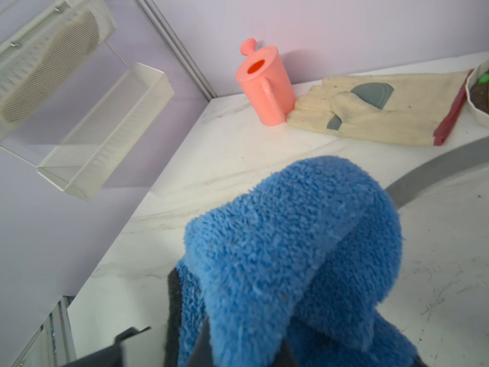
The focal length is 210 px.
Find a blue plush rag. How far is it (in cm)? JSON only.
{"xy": [255, 243], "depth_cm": 6.3}
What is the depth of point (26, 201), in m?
0.476
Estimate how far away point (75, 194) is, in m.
0.415
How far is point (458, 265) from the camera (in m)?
0.197
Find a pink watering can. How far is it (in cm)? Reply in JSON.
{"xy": [261, 74], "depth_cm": 37.6}
